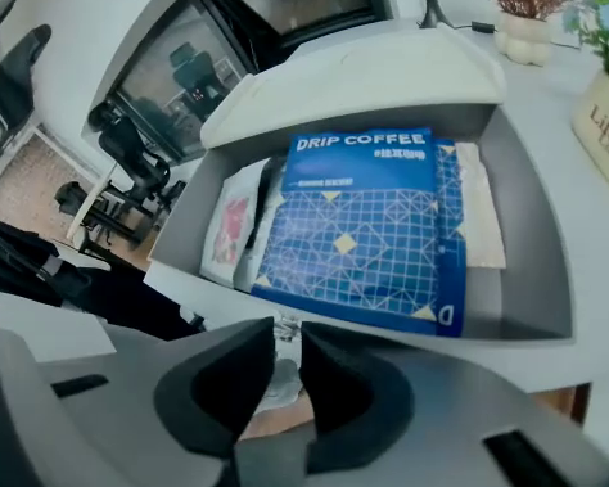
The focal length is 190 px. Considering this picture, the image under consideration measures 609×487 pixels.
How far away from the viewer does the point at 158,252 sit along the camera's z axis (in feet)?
0.430

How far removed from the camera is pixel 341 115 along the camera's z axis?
113 mm

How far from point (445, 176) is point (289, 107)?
0.405 feet

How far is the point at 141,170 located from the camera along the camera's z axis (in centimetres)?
119.8

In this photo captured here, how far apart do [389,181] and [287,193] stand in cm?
6.6

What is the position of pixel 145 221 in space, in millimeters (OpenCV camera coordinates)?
(-1900, -229, 1872)

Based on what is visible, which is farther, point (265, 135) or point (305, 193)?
point (265, 135)

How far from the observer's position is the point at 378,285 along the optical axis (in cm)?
9.6

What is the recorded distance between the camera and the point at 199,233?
0.165 meters

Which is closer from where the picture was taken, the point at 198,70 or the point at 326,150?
the point at 326,150

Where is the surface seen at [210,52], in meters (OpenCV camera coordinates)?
(-0.620, -1.303, 0.854)

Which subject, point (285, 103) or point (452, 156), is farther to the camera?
point (285, 103)

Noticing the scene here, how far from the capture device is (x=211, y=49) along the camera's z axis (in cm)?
83.9

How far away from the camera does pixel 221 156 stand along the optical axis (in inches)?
6.93

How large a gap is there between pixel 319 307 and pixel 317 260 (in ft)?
0.085

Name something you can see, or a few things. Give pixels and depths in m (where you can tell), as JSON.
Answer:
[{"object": "pale packet", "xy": [485, 202]}, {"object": "white-and-pink packet", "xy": [233, 234], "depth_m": 0.150}, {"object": "blue drip-coffee packet", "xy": [364, 226], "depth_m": 0.105}]

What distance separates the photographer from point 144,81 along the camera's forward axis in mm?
1050

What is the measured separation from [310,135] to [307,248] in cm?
8.8
